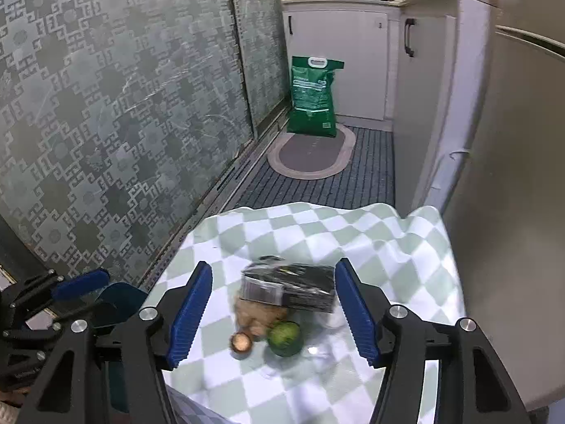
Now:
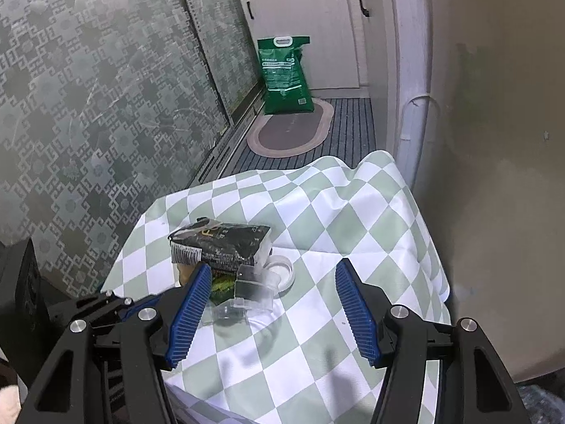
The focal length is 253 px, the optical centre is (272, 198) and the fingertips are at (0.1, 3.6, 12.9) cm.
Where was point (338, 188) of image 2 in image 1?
[398, 240]
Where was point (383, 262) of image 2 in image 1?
[435, 314]
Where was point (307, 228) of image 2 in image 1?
[370, 275]
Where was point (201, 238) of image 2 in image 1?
[279, 275]
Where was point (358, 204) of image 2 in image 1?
[418, 259]
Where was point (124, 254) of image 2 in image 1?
[169, 275]
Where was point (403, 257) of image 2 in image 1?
[451, 311]
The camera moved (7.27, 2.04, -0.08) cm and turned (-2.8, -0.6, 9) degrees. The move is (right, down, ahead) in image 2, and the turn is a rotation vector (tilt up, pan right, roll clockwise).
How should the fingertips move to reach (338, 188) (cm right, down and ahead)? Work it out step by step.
Same point in image 1: (398, 240)
Lens distortion: too large to triangulate
Depth: about 23.2 cm
Right of the camera = (x - centre x) * depth / focal length = (338 - 272) * 23.2 / 253 = 6.1 cm
Down from the camera = (y - centre y) * depth / focal length = (188 - 198) * 23.2 / 253 = -0.9 cm
From the fingertips = (right, down, depth) - fingertips = (6.1, -0.9, 23.2) - (0.1, 3.6, 12.9) = (6.0, -4.5, 10.3) cm
Between the fingers? no
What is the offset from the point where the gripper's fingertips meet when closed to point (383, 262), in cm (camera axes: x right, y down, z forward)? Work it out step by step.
Same point in image 1: (435, 314)
Lens distortion: too large to triangulate
Depth: about 16.8 cm
Right of the camera: about 8.1 cm
Down from the camera: about 4.7 cm
From the fingertips = (right, down, depth) - fingertips = (8.1, 4.7, 16.8) - (0.1, 3.6, 12.9) = (8.0, 1.1, 3.9) cm
Between the fingers? no
